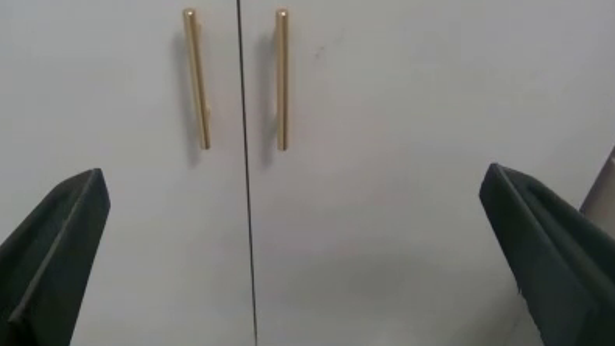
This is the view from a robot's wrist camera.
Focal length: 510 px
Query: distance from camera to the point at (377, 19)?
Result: 46.8 centimetres
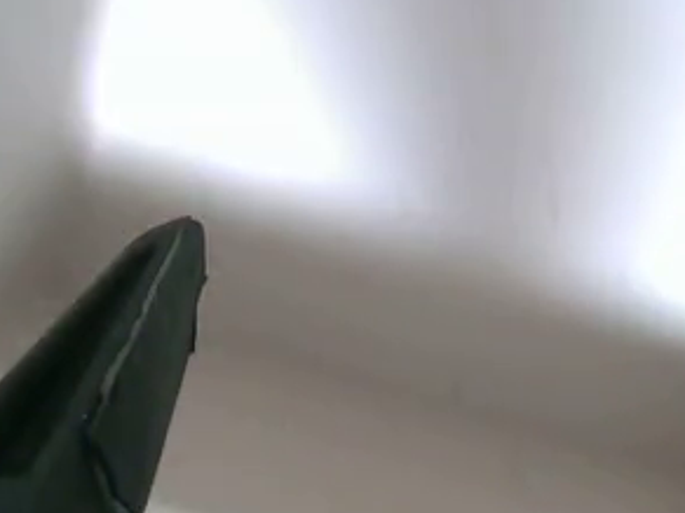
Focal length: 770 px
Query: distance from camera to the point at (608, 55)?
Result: 30.3 centimetres
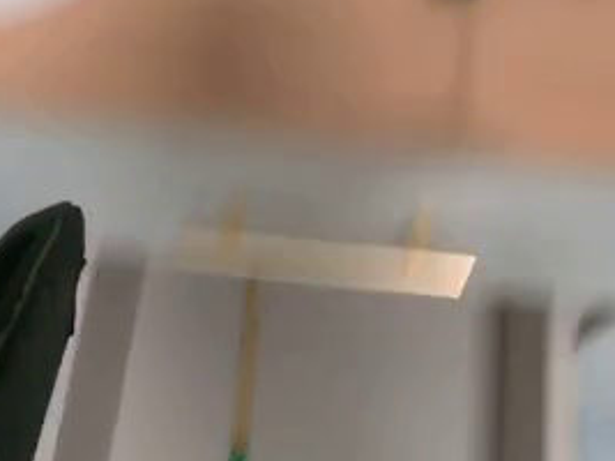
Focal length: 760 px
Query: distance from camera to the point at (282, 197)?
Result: 35.0 centimetres
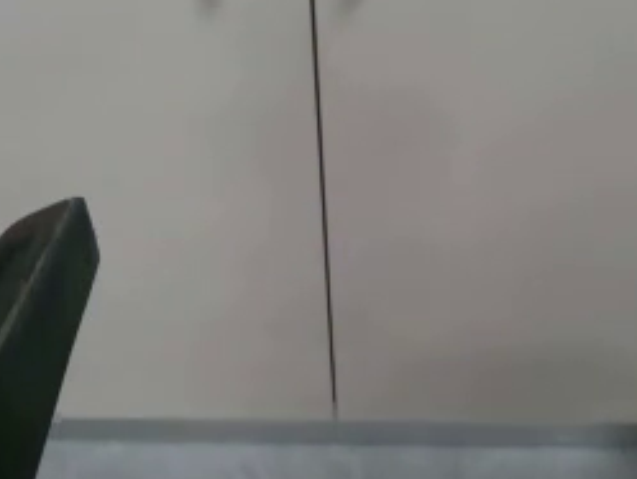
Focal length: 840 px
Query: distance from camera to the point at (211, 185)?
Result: 57.0 centimetres
